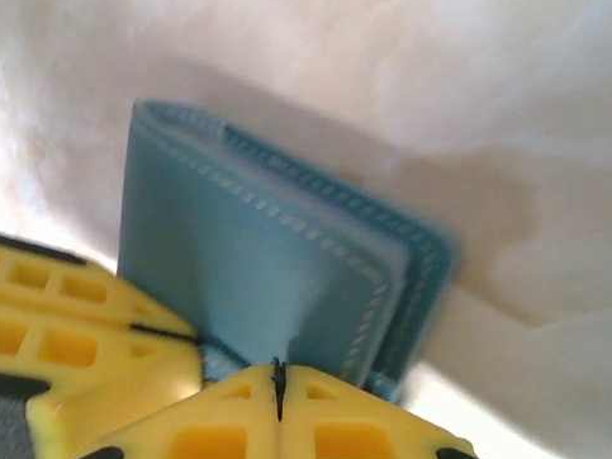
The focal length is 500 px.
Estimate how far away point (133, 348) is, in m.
0.101
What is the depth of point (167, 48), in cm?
12.4
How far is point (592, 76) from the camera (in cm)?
6.9
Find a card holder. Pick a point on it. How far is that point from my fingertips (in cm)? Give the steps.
Where the fingertips would meet: at (282, 392), depth ~ 9.3 cm
Card holder: at (285, 263), depth ~ 9.3 cm
Forward = object depth - fingertip depth = 9.3 - 9.3 = 0.0 cm
Right of the fingertips ~ 0.1 cm
Down from the fingertips ~ -2.4 cm
Distance = sqrt(forward**2 + right**2 + down**2) = sqrt(0.0**2 + 0.1**2 + (-2.4)**2) = 2.4 cm
